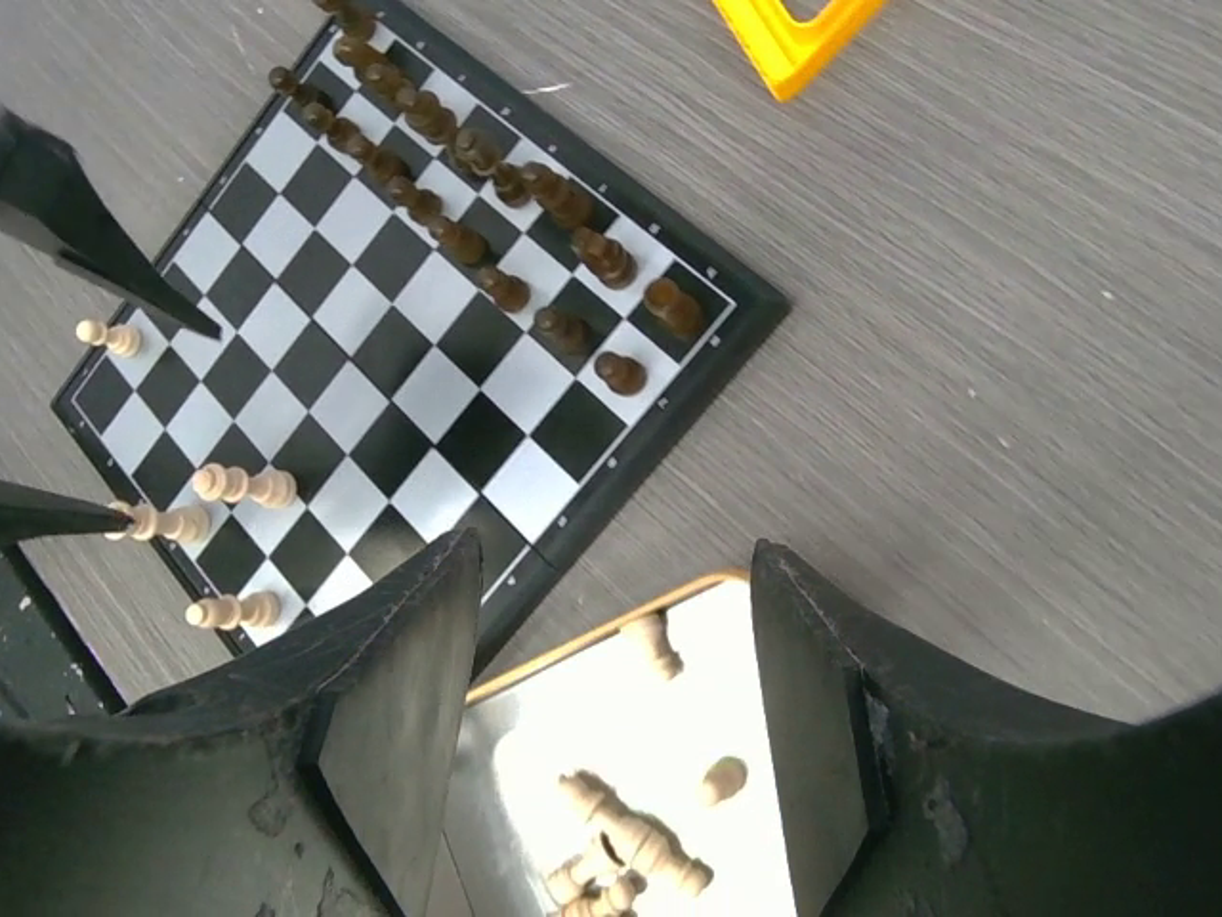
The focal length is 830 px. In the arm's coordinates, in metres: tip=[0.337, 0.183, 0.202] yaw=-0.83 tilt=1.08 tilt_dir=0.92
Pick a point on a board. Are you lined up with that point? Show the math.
Board: pixel (382, 386)
Going straight down, the gripper lands at: (767, 579)
Gap right in the picture ≈ -0.169 m
Gap up in the picture ≈ 0.086 m
Picture right, in the arm's axes = (cos(yaw), sin(yaw)) = (cos(-0.83), sin(-0.83)) = (0.675, -0.738)
Picture up, in the arm's axes = (-sin(yaw), cos(yaw)) = (0.738, 0.675)
Move = gap right * picture right + gap up * picture up = -0.169 * (0.675, -0.738) + 0.086 * (0.738, 0.675) = (-0.051, 0.183) m
Goal = tip + move = (0.337, 0.183) + (-0.051, 0.183) = (0.286, 0.366) m
Distance to move = sqrt((-0.051)^2 + 0.183^2) = 0.190 m
Lined up (within 0.02 m)? 0.190 >= 0.02, so no
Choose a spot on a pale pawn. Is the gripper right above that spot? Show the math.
Pale pawn: pixel (119, 339)
Going straight down, the gripper lands at: (767, 579)
Gap right in the picture ≈ -0.325 m
Gap up in the picture ≈ 0.121 m
Picture right, in the arm's axes = (cos(yaw), sin(yaw)) = (cos(-0.83), sin(-0.83)) = (0.675, -0.738)
Picture up, in the arm's axes = (-sin(yaw), cos(yaw)) = (0.738, 0.675)
Move = gap right * picture right + gap up * picture up = -0.325 * (0.675, -0.738) + 0.121 * (0.738, 0.675) = (-0.130, 0.322) m
Goal = tip + move = (0.337, 0.183) + (-0.130, 0.322) = (0.207, 0.505) m
Distance to move = sqrt((-0.130)^2 + 0.322^2) = 0.347 m
Lined up (within 0.02 m)? 0.347 >= 0.02, so no
